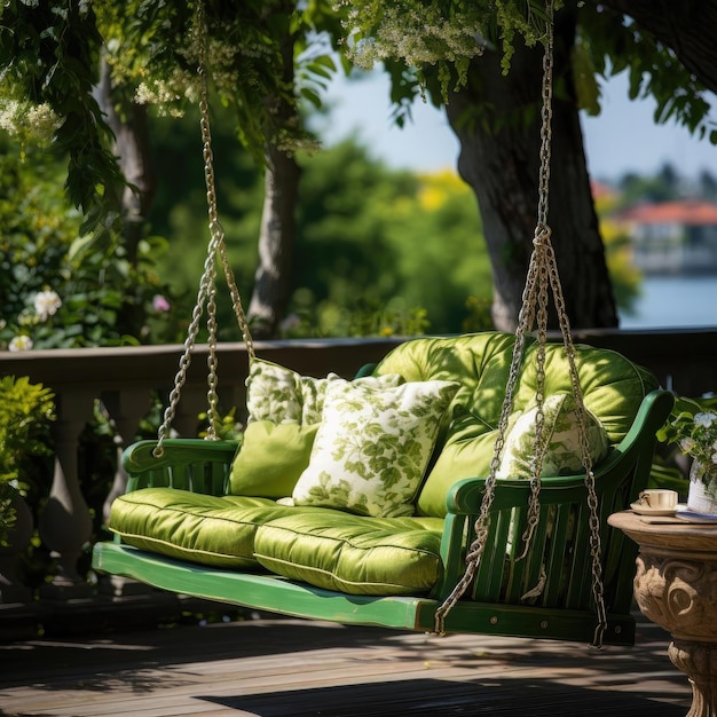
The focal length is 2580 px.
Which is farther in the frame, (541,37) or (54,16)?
(54,16)

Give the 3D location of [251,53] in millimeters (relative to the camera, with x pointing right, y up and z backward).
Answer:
(-330, 942, -7947)

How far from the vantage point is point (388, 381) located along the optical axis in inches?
294

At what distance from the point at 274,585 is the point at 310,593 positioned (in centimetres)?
18

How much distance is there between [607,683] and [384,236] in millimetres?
42569

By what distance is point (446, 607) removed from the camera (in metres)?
5.47

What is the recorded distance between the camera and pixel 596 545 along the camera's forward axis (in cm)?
593

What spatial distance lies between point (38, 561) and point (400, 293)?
4155 centimetres

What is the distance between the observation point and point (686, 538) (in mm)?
5304

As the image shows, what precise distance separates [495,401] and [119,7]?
87.3 inches

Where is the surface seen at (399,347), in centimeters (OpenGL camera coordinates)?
(12, 3, -787)

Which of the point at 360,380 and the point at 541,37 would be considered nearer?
the point at 541,37

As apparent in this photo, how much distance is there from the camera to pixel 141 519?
6.73m

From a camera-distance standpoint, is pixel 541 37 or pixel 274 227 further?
pixel 274 227

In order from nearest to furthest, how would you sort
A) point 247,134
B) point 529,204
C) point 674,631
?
1. point 674,631
2. point 247,134
3. point 529,204

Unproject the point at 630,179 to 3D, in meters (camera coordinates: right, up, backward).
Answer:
(5.53, 3.65, -52.40)

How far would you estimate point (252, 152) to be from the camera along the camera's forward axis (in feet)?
27.8

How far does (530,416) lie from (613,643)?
0.59 m

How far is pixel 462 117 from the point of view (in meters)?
9.82

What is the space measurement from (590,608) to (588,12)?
4727 millimetres

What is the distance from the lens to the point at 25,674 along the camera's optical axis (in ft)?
23.4

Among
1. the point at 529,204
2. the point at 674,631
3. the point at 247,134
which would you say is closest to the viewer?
the point at 674,631

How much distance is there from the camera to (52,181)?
1253 centimetres
